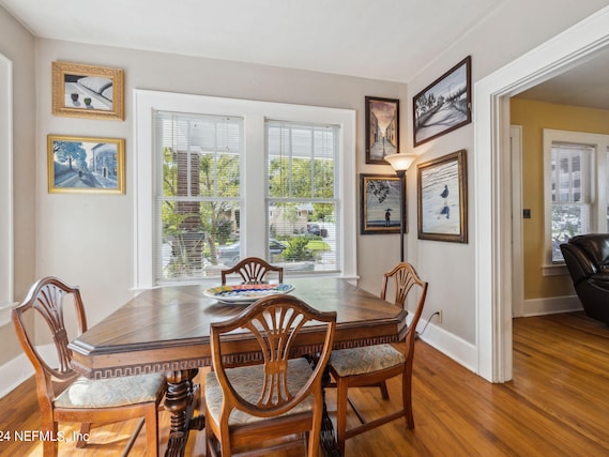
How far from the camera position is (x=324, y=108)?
123 inches

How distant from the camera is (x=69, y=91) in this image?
8.71 ft

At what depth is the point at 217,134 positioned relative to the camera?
298cm

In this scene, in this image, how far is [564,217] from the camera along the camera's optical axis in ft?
13.2

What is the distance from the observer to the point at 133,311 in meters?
1.60

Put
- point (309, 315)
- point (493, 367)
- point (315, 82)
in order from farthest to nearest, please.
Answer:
point (315, 82) → point (493, 367) → point (309, 315)

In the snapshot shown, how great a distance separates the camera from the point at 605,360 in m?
2.55

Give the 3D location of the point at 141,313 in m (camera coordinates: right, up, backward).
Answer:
(-0.83, -0.43, -1.58)

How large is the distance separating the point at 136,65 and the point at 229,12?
108 cm

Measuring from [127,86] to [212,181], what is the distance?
109 centimetres

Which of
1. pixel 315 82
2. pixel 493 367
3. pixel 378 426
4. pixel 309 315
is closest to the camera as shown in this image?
pixel 309 315

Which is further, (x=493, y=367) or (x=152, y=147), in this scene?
(x=152, y=147)

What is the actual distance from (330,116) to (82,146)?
2.27m

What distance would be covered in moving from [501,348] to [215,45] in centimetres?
343

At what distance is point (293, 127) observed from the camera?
3.14 metres

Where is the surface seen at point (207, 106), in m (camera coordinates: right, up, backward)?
(-0.91, 1.15, -2.88)

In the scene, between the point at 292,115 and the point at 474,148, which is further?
the point at 292,115

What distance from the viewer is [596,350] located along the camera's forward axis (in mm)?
2745

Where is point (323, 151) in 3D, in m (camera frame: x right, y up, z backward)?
(0.21, 0.82, -3.21)

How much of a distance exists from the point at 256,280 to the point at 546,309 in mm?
3871

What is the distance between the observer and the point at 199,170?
294 cm

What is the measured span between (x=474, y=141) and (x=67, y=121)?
135 inches

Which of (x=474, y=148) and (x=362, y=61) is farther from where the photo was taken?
(x=362, y=61)
